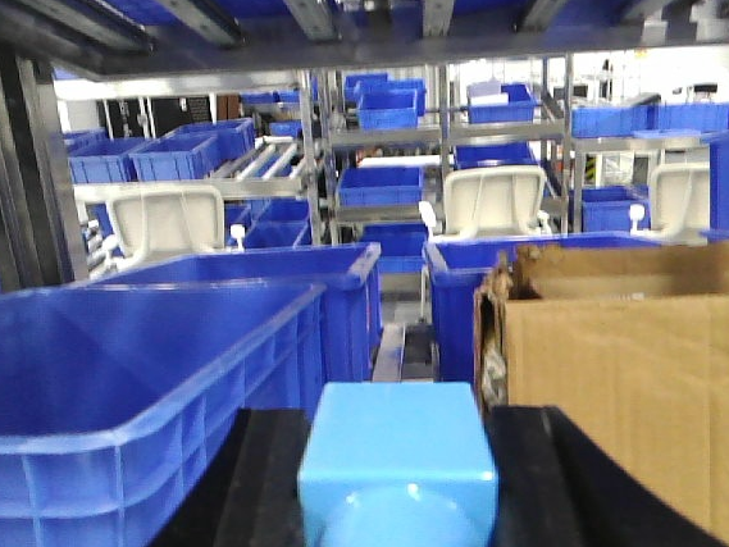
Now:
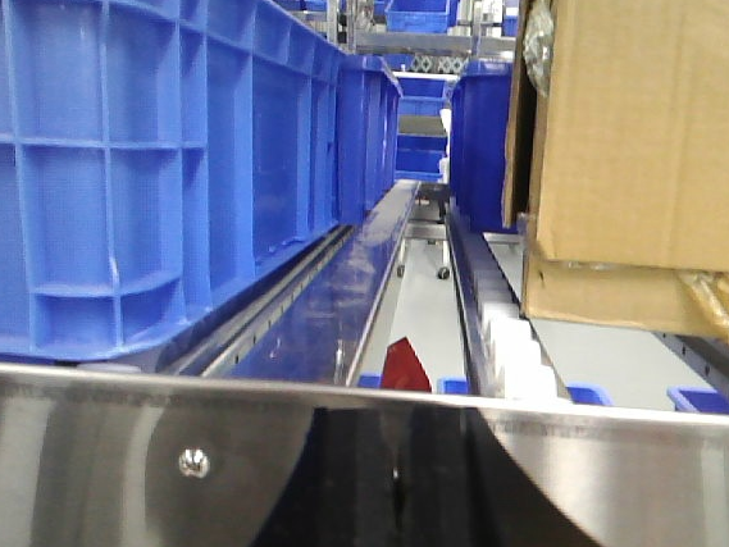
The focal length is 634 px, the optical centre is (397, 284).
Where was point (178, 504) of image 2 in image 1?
out of view
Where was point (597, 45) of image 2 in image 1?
[546, 388]
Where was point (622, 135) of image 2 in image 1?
hidden
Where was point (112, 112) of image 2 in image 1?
out of view
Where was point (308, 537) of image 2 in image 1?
on the gripper
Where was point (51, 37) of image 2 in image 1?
[77, 535]
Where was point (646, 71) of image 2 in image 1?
[591, 409]
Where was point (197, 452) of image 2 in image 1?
out of view
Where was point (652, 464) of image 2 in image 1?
out of view
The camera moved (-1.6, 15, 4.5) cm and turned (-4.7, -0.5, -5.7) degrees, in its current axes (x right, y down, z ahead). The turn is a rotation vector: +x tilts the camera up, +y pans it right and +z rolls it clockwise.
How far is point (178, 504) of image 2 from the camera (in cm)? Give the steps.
Match in image 1: out of view, so can't triangulate
Depth by eye ≈ 20.1 cm
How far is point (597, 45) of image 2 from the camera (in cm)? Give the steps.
Match in image 1: (546, 388)
Lens distortion: small
With the camera's turn undone = (546, 388) rotated by (4.7, 0.5, 5.7) degrees = (542, 350)
Disparity in y = 350 - 45 = 305 px
Pixels from centre = 350 - 284 = 66 px
Depth = (focal length · move down - pixels from centre · move ahead) / disparity = (634 · 15 - 66 · 4.5) / 305 = (9510 - 297) / 305 = 9213 / 305 = 30.2 cm
